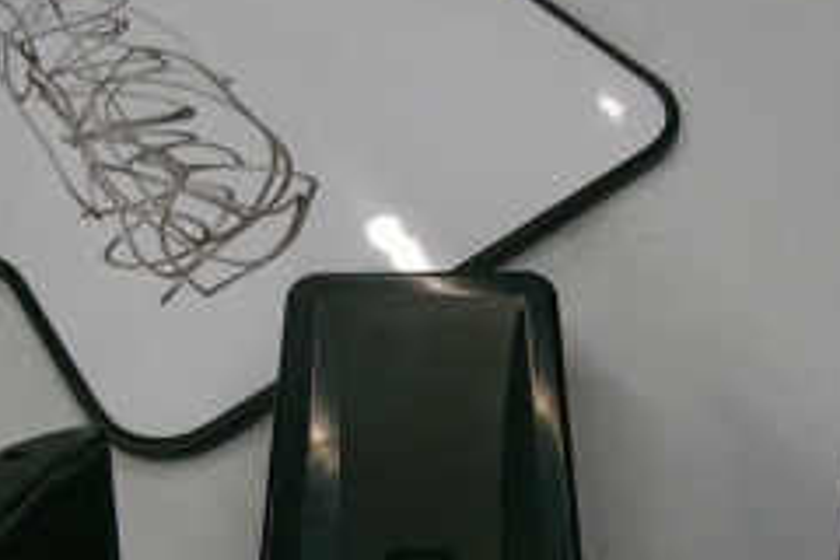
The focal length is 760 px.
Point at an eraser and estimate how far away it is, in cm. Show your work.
Location: (418, 554)
Opposite edges: (264, 544), (575, 544)
Size in the image = 575 - 264 = 311 px
True size ≈ 4.7 cm
Depth = focal length · true size / size in the image = 760 · 4.7 / 311 = 11.5 cm
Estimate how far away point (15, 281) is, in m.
0.18
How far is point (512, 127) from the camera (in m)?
0.19
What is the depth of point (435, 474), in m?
0.12
